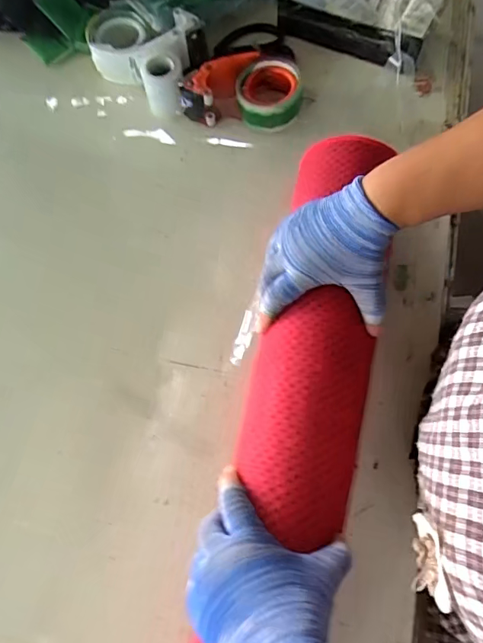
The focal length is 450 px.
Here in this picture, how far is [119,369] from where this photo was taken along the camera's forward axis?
20.39 inches

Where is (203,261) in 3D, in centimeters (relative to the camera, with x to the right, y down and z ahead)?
(-4.7, -7.2, 55.0)

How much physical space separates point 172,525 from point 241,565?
159mm

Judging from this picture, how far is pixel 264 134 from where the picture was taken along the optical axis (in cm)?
58.6

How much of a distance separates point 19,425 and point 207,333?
0.229 metres

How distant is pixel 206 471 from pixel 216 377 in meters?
0.101

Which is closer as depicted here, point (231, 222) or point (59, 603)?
point (59, 603)

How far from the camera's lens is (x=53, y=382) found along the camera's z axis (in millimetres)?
512

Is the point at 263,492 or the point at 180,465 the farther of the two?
the point at 180,465

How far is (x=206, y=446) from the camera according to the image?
0.489 metres

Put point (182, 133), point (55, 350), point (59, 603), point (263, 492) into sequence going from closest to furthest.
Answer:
point (263, 492) < point (59, 603) < point (55, 350) < point (182, 133)

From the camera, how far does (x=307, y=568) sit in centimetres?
33.5

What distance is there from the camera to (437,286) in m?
0.533

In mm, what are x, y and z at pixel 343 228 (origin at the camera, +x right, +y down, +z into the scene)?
(88, -80, 394)

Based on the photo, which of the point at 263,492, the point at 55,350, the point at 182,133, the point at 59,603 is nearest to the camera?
the point at 263,492

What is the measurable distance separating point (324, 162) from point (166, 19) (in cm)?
29.9

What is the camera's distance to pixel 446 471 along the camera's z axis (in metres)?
0.255

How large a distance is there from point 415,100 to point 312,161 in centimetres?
22.3

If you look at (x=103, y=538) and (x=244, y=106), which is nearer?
(x=103, y=538)

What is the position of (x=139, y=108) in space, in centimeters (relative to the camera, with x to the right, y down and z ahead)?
(-13.2, -27.6, 59.0)

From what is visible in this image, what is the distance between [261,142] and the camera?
0.577 metres

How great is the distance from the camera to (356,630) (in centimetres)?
43.4

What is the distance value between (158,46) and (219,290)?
1.003ft
